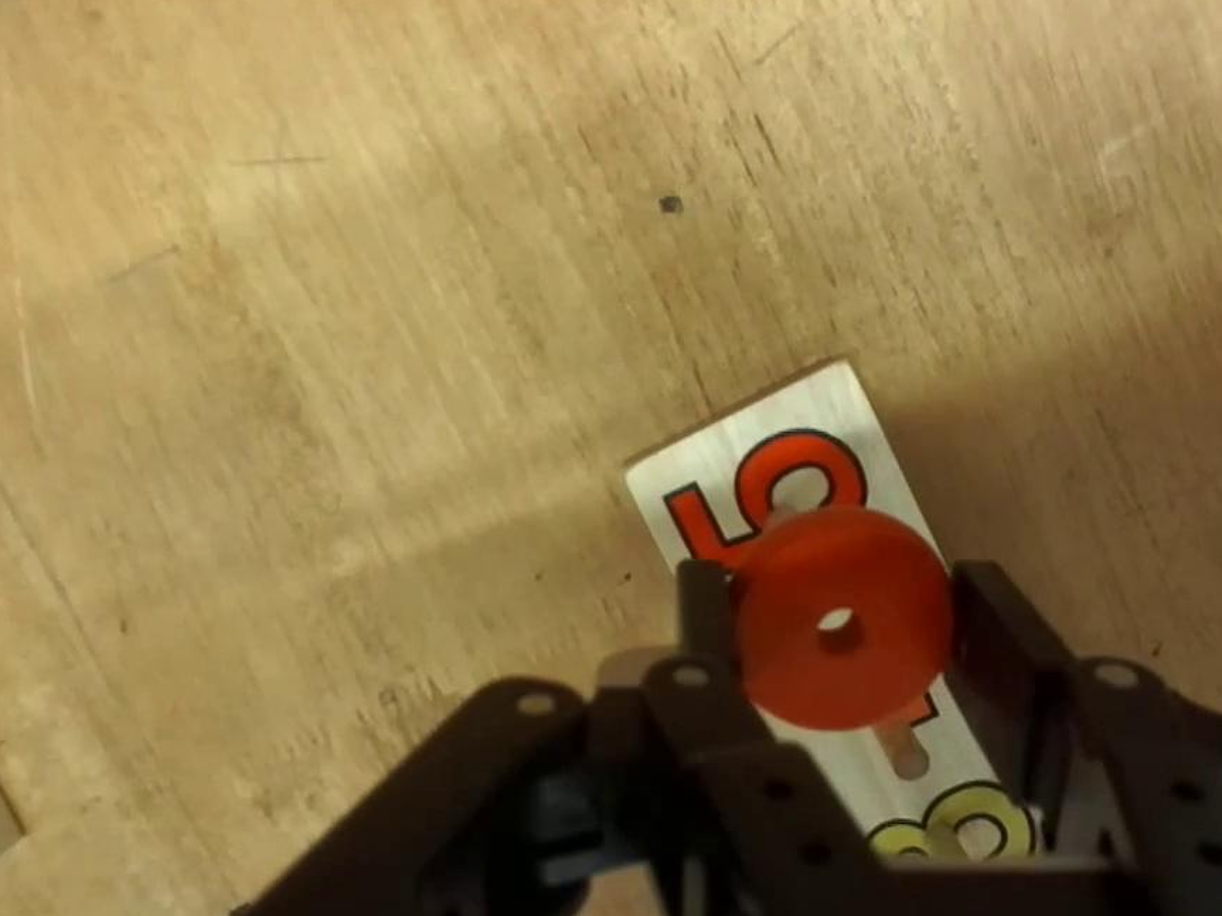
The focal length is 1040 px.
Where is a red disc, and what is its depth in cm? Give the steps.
Position in the image: (841, 595)
Opposite edges: (828, 507), (859, 727)
Size in the image = sqrt((859 - 828)^2 + (727 - 507)^2) = 222 px
Physical size ≈ 3.5 cm
Depth = focal length * physical size / size in the image = 1040 * 3.5 / 222 = 16.4 cm
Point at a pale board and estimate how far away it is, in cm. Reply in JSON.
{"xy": [816, 407], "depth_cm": 22.7}
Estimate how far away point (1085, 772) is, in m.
0.11
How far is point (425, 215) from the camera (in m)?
0.22
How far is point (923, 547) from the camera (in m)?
0.16
